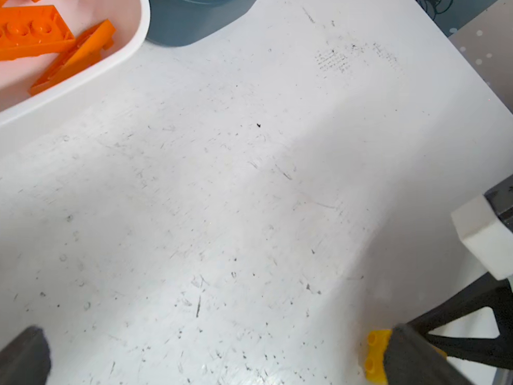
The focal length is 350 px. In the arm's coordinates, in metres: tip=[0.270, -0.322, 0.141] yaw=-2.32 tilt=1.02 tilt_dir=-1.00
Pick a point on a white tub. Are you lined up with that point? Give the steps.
White tub: at (20, 107)
Where the gripper would land if lowered straight down: (126, 346)
Error right in the image ≈ -0.072 m
Error up in the image ≈ 0.090 m
Image right, in the arm's axes = (cos(yaw), sin(yaw)) = (cos(-2.32), sin(-2.32)) = (-0.681, -0.732)
Image up, in the arm's axes = (-sin(yaw), cos(yaw)) = (0.732, -0.681)
Move = error right · image right + error up · image up = -0.072 · (-0.681, -0.732) + 0.090 · (0.732, -0.681) = (0.115, -0.009) m
Target = tip + move = (0.270, -0.322) + (0.115, -0.009) = (0.385, -0.331) m
Length of the move = √(0.115² + (-0.009)²) = 0.115 m
Lined up (within 0.02 m)? 0.115 ≥ 0.02, so no
